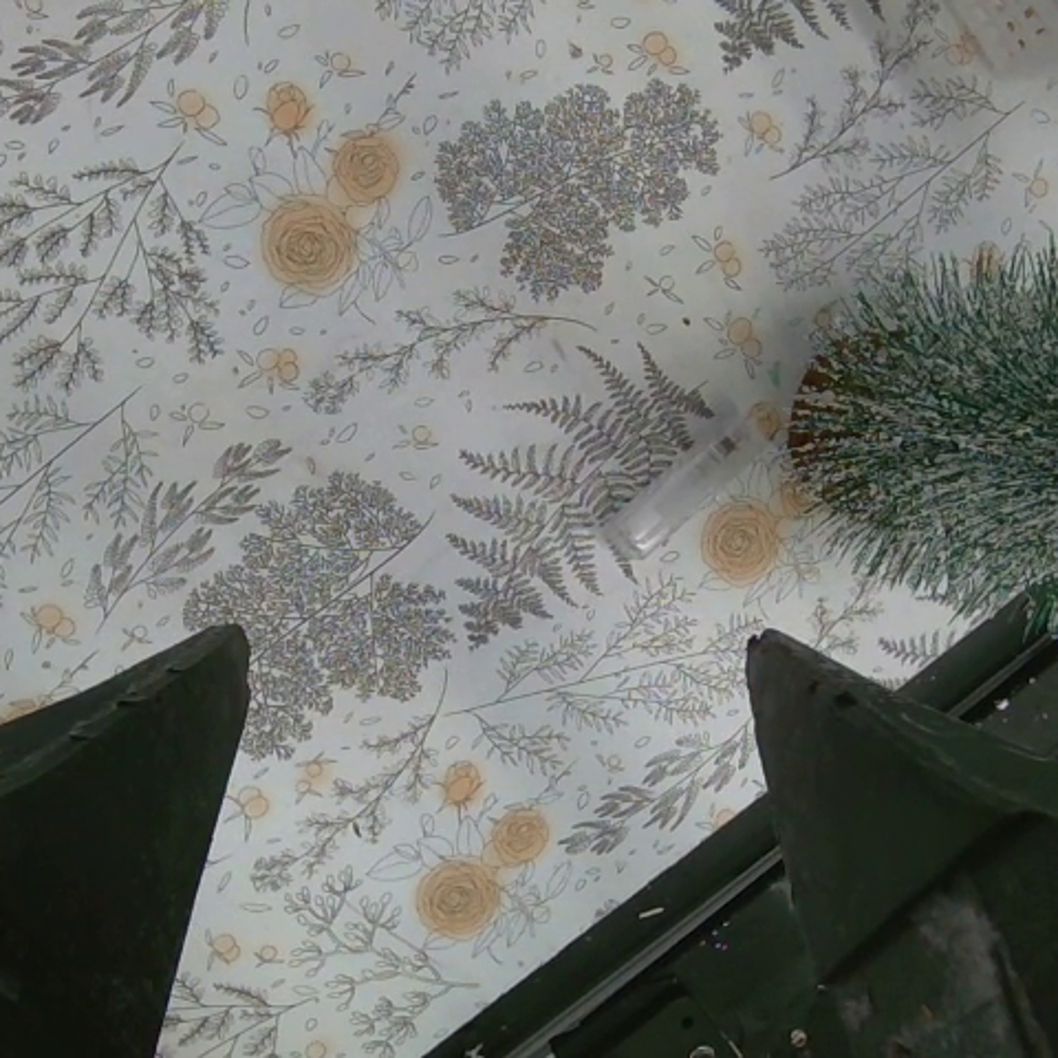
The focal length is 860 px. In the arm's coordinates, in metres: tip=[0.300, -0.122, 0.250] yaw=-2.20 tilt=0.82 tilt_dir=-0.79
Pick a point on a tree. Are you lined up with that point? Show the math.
Tree: at (997, 439)
Going straight down, the gripper lands at: (404, 548)
Gap right in the image ≈ 0.166 m
Gap up in the image ≈ 0.044 m
Image right, in the arm's axes = (cos(yaw), sin(yaw)) = (cos(-2.20), sin(-2.20)) = (-0.589, -0.808)
Image up, in the arm's axes = (-sin(yaw), cos(yaw)) = (0.808, -0.589)
Move = gap right * image right + gap up * image up = 0.166 * (-0.589, -0.808) + 0.044 * (0.808, -0.589) = (-0.062, -0.160) m
Target = tip + move = (0.300, -0.122) + (-0.062, -0.160) = (0.238, -0.282) m
Length of the move = sqrt((-0.062)^2 + (-0.160)^2) = 0.172 m
Lined up (within 0.02 m)? 0.172 >= 0.02, so no
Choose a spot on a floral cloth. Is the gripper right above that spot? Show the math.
Floral cloth: at (287, 318)
Going straight down, the gripper lands at: (404, 548)
Gap right in the image ≈ -0.051 m
Gap up in the image ≈ 0.098 m
Image right, in the arm's axes = (cos(yaw), sin(yaw)) = (cos(-2.20), sin(-2.20)) = (-0.589, -0.808)
Image up, in the arm's axes = (-sin(yaw), cos(yaw)) = (0.808, -0.589)
Move = gap right * image right + gap up * image up = -0.051 * (-0.589, -0.808) + 0.098 * (0.808, -0.589) = (0.109, -0.017) m
Target = tip + move = (0.300, -0.122) + (0.109, -0.017) = (0.409, -0.139) m
Length of the move = sqrt(0.109^2 + (-0.017)^2) = 0.110 m
Lined up (within 0.02 m)? 0.110 >= 0.02, so no
